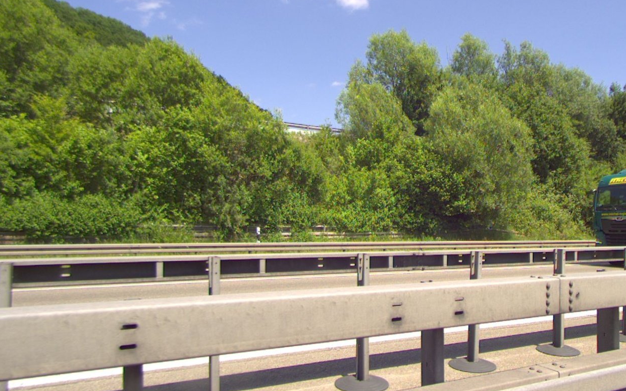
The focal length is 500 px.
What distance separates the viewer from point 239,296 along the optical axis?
956 centimetres

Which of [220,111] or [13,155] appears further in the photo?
[220,111]

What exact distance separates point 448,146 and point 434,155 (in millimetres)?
952

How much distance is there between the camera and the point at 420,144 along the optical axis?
29.7 meters

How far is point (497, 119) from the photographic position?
27.2 metres

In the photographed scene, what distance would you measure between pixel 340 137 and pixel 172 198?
13.2 meters

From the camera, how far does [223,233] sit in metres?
22.6

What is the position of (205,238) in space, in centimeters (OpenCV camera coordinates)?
(-384, 151, 1860)

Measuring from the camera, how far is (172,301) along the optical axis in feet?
29.5

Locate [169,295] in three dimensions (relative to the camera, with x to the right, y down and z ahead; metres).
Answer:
(-2.63, 1.79, 9.59)

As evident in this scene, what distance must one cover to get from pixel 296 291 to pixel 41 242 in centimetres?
1035

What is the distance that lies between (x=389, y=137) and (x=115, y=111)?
15.0 metres

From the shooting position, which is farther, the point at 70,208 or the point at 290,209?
the point at 290,209

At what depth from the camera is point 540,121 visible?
3616 centimetres

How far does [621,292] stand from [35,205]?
20.5m

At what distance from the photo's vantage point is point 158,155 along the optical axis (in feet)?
70.9

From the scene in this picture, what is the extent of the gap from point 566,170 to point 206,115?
86.2 ft

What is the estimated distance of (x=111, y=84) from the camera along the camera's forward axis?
77.4 ft

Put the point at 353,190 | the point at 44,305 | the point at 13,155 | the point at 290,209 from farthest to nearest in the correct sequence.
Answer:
the point at 353,190, the point at 290,209, the point at 13,155, the point at 44,305

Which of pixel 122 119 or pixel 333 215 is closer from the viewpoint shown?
pixel 122 119

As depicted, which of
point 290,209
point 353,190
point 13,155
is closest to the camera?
point 13,155

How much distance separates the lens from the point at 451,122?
2765 centimetres

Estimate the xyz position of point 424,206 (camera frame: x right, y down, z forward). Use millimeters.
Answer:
(6146, 584, 26906)
